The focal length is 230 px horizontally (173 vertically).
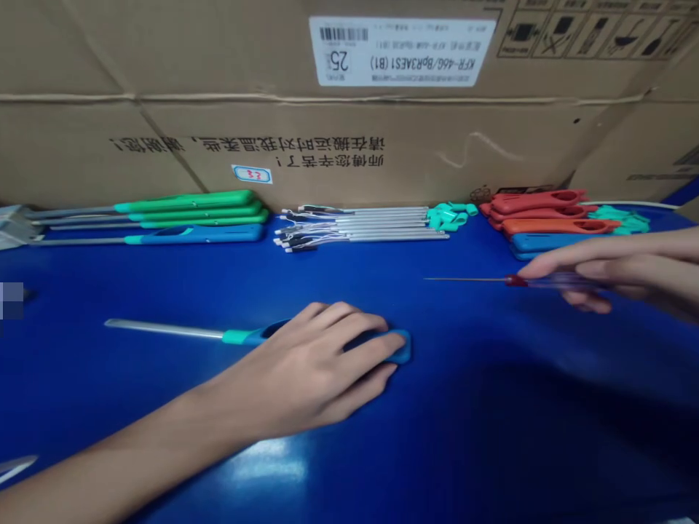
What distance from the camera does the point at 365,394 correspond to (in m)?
0.162

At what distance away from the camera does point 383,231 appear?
1.028ft

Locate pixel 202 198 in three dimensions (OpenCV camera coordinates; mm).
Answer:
(-181, -104, 313)

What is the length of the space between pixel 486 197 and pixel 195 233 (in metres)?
0.412

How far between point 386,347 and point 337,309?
0.050 metres

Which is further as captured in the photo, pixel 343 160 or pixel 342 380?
pixel 343 160

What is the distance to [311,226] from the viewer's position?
329 mm

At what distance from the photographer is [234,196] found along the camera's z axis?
308 millimetres

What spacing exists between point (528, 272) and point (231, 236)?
1.041 ft

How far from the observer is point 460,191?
335 millimetres

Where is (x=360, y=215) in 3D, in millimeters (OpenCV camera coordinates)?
(18, -91, 344)

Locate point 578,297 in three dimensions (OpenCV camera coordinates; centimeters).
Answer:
(14.2, 2.9, 13.1)

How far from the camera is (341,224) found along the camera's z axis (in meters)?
0.328

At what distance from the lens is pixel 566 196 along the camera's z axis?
304 millimetres

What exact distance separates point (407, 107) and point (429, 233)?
0.180m

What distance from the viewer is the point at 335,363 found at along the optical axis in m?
0.138

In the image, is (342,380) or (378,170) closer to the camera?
(342,380)

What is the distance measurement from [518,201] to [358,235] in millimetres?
220

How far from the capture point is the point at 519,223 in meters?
0.274

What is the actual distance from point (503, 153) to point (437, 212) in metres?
0.119
